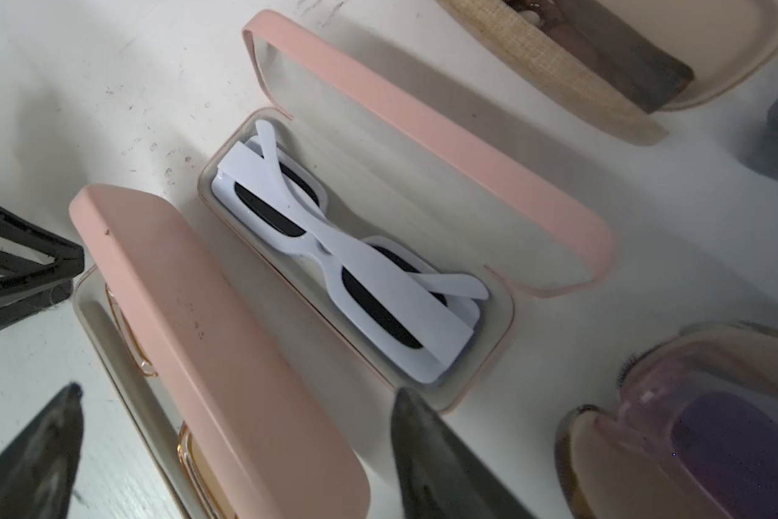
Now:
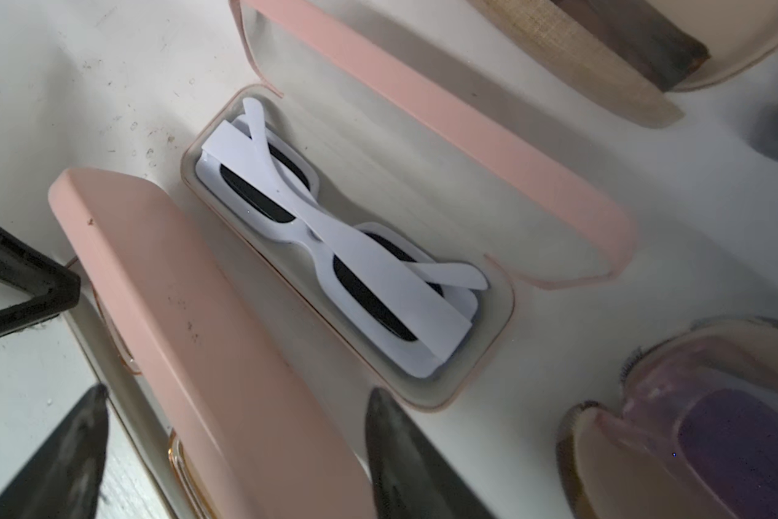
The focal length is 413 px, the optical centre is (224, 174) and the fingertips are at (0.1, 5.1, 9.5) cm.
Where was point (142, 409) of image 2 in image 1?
[152, 409]
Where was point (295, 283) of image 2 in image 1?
[305, 292]
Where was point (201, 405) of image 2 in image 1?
[214, 398]
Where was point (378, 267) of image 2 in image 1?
[384, 278]
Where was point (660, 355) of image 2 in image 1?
[653, 359]
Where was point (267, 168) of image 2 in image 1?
[278, 185]
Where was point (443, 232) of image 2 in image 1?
[445, 244]
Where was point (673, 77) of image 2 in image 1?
[661, 97]
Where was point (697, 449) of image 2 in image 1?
[689, 449]
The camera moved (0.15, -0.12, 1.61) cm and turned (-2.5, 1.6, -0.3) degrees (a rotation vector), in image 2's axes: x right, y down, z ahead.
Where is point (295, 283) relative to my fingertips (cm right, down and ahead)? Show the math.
Match in image 1: (305, 292)
Lens distortion: small
Without the rotation = (305, 292) rotated by (2.5, -1.6, 0.3) degrees = (292, 273)
Parallax in y = 273 − 283 = -10 px
Pixels from centre = 273 − 174 = 99 px
Depth = (focal length × move down − pixels from centre × move ahead) / parallax = (413 × (-0.12) − 99 × 1.61) / (-10) = (-49.56 − 159.39) / (-10) = -208.95 / (-10) = 20.9 cm
Right of the camera ≈ 3.6 cm
Down from the camera ≈ 5.1 cm
From the fingertips = (right, down, depth) − fingertips = (3.6, 5.1, 20.9) − (0.1, 5.1, 9.5) = (3.5, 0.0, 11.4) cm
Between the fingers? no
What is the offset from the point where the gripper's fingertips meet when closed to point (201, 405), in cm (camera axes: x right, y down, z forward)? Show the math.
Match in image 1: (214, 398)
Lens distortion: small
Without the rotation = (214, 398) rotated by (2.5, -1.6, 0.3) degrees = (202, 375)
Parallax in y = 375 − 405 = -30 px
Pixels from centre = 375 − 174 = 201 px
Depth = (focal length × move down − pixels from centre × move ahead) / parallax = (413 × (-0.12) − 201 × 1.61) / (-30) = (-49.56 − 323.61) / (-30) = -373.17 / (-30) = 12.4 cm
Right of the camera ≈ -0.7 cm
Down from the camera ≈ 6.4 cm
From the fingertips = (right, down, depth) − fingertips = (-0.7, 6.4, 12.4) − (0.1, 5.1, 9.5) = (-0.8, 1.3, 2.9) cm
Between the fingers? no
